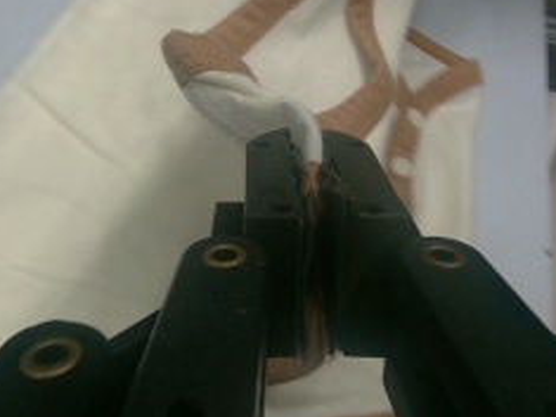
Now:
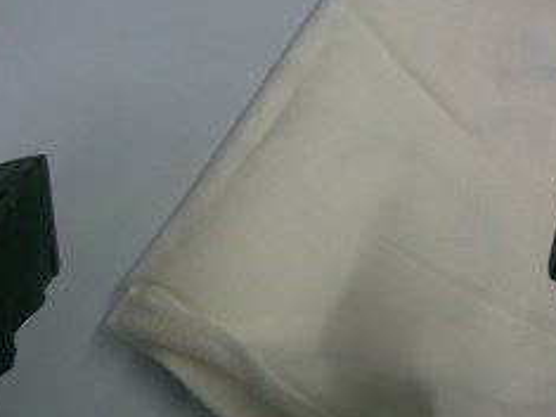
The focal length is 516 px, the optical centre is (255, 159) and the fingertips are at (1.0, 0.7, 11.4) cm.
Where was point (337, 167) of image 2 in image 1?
out of view
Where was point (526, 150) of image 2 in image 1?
[154, 163]
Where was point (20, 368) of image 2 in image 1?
out of view
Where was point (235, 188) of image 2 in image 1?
out of view
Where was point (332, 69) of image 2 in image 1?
out of view
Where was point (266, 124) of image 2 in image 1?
out of view
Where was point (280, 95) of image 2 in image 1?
out of view
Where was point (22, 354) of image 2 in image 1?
out of view
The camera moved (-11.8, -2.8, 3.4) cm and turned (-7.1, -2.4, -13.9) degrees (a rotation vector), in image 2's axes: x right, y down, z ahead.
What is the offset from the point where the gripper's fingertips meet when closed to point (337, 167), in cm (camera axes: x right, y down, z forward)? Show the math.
Same point in image 1: out of view, so can't triangulate
Depth ≈ 15.9 cm
Right of the camera = (x − centre x) × depth / focal length = (337 − 255) × 15.9 / 516 = 2.5 cm
Down from the camera = (y − centre y) × depth / focal length = (167 − 159) × 15.9 / 516 = 0.2 cm
From the fingertips = (right, down, depth) − fingertips = (2.5, 0.2, 15.9) − (1.0, 0.7, 11.4) = (1.5, -0.5, 4.5) cm
Would the fingertips close on that exact spot? no
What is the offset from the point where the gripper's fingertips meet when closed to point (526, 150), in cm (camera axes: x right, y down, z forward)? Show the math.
Same point in image 1: (154, 163)
Lens distortion: small
Corrected for the turn = (154, 163) rotated by (7.1, 2.4, 13.9) degrees = (185, 78)
Disparity in x = 185 − 526 = -341 px
Pixels from centre = 185 − 255 = -70 px
Depth = (focal length × move right − pixels from centre × move ahead) / disparity = (516 × (-11.8) − (-70) × 3.4) / (-341) = (-6088.8 − (-238)) / (-341) = -5850.8 / (-341) = 17.2 cm
Right of the camera = (x − centre x) × depth / focal length = (526 − 255) × 17.2 / 516 = 9.0 cm
Down from the camera = (y − centre y) × depth / focal length = (150 − 159) × 17.2 / 516 = -0.3 cm
From the fingertips = (right, down, depth) − fingertips = (9.0, -0.3, 17.2) − (1.0, 0.7, 11.4) = (8.0, -1.0, 5.8) cm
Would the fingertips close on that exact spot? no
